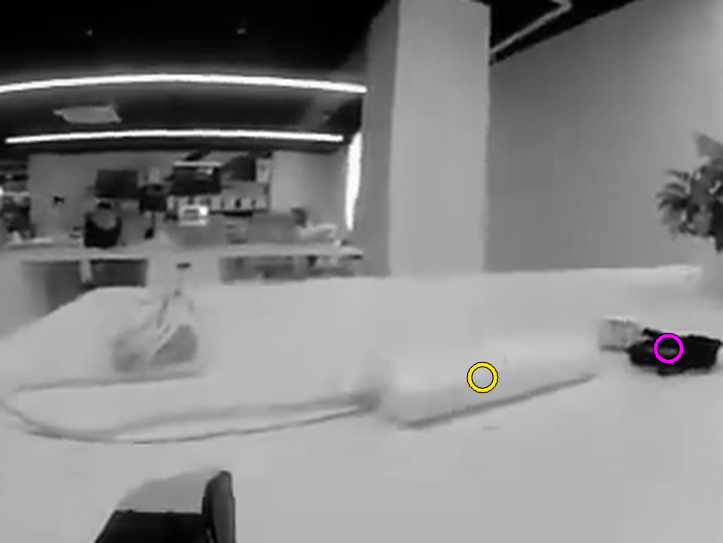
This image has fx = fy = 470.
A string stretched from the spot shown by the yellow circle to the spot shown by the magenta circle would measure 216 mm.
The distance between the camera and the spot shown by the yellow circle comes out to 324 mm.
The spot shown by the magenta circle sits 377 mm from the camera.
